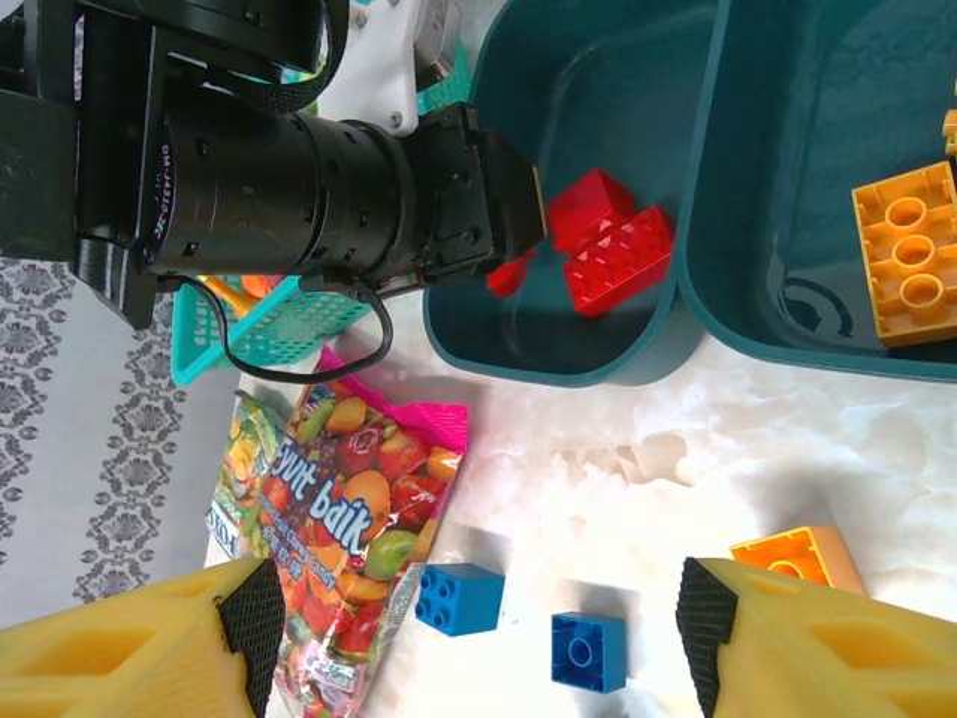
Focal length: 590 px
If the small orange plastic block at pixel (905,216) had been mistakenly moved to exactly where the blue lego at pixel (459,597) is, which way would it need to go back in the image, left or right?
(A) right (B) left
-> (A) right
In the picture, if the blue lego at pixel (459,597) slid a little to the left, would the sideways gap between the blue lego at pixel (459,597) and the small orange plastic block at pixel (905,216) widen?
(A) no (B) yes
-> (B) yes
